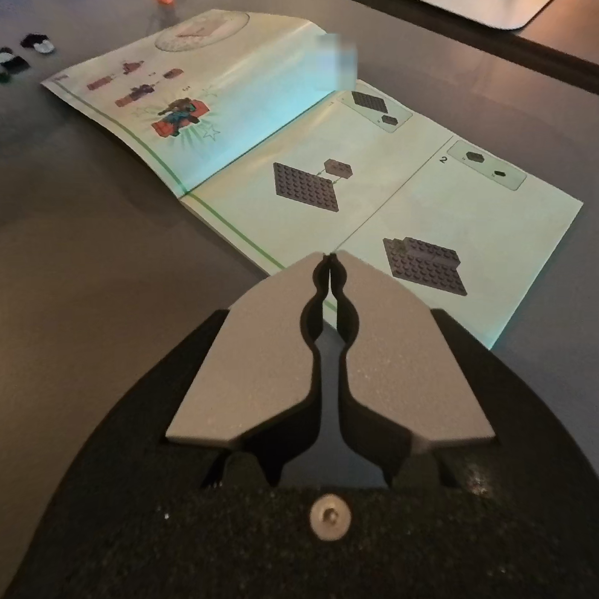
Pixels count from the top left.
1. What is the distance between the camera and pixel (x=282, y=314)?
That's 9.5 centimeters.
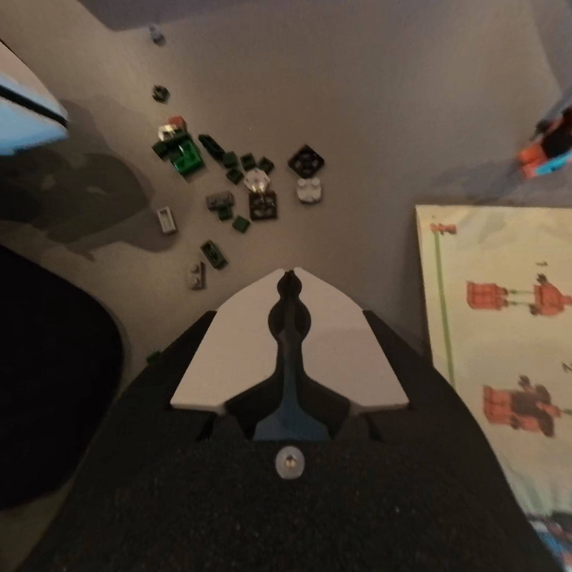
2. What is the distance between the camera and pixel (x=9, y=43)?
That's 18.9 centimeters.
